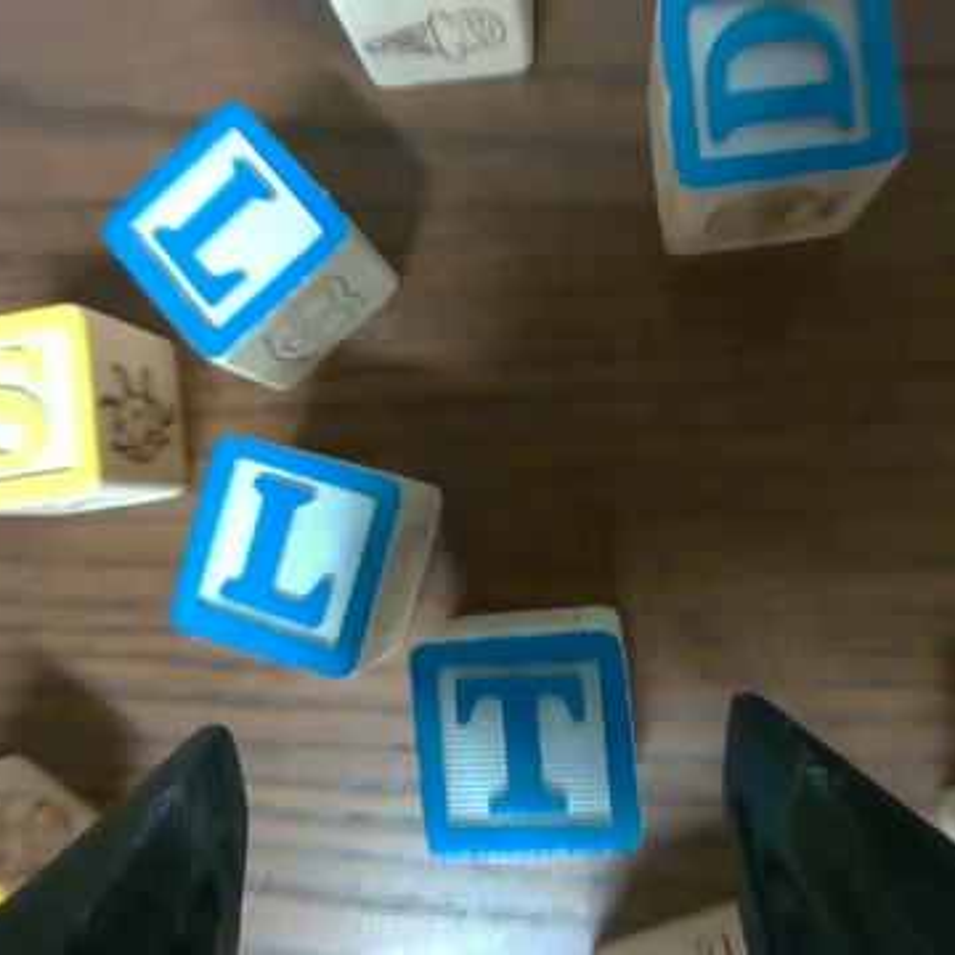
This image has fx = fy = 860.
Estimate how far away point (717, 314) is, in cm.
14.6
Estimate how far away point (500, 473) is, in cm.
15.0
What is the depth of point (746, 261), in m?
0.146
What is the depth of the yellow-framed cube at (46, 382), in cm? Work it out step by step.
True size ≈ 3.1 cm
Edge pixels: (39, 310), (60, 510)
Apparent size = √((60 − 39)² + (510 − 310)²) = 201 px
Depth = focal length × true size / apparent size = 860 × 3.1 / 201 = 13.3 cm
